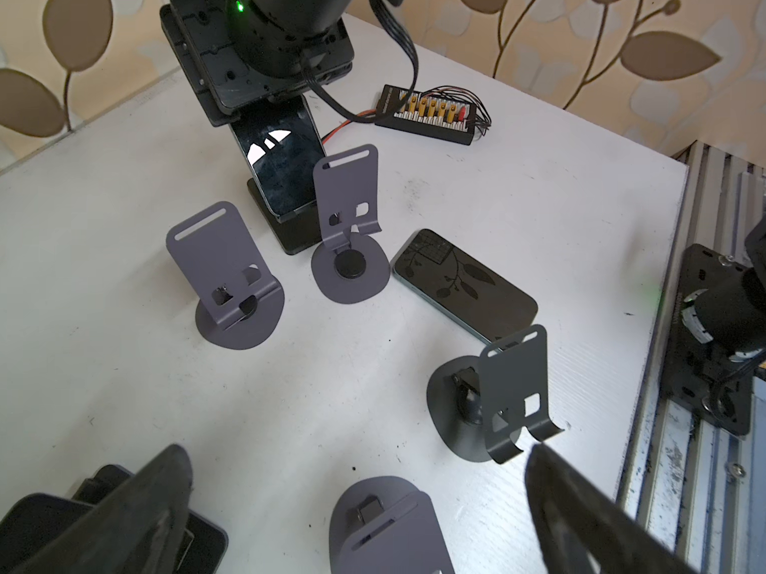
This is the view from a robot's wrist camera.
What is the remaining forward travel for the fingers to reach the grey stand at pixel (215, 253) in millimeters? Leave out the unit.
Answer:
177
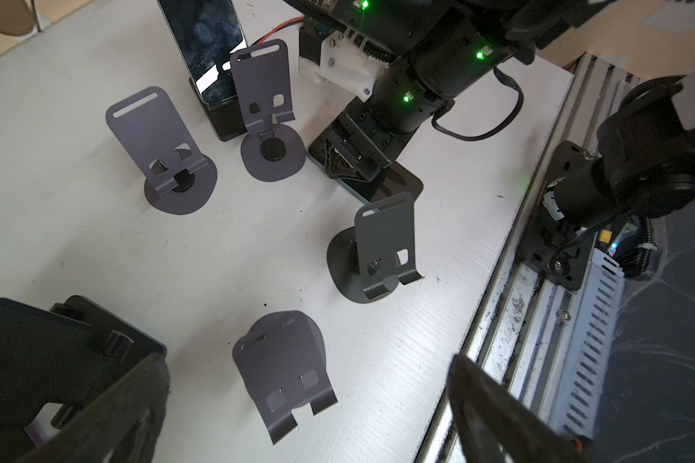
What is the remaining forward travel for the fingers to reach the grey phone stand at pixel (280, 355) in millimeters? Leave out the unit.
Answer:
78
